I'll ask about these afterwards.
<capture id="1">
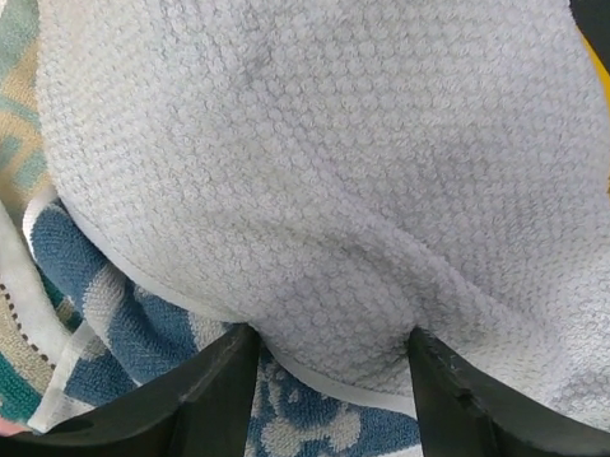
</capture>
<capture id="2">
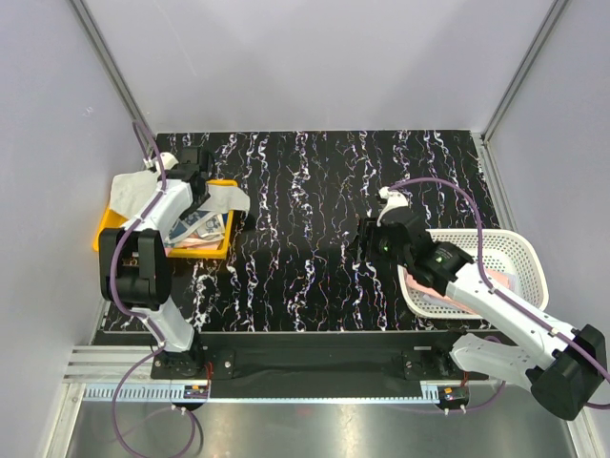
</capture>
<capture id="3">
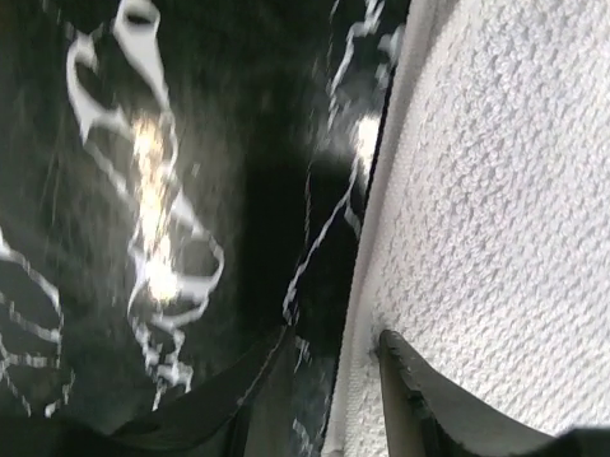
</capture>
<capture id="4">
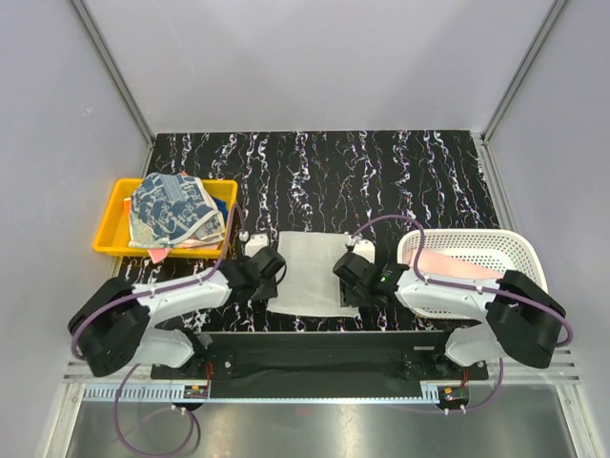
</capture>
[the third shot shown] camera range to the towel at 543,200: 0.142 metres.
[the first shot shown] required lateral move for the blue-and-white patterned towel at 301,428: Left.
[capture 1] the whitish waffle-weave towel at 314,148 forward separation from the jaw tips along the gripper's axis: 0.038 metres.
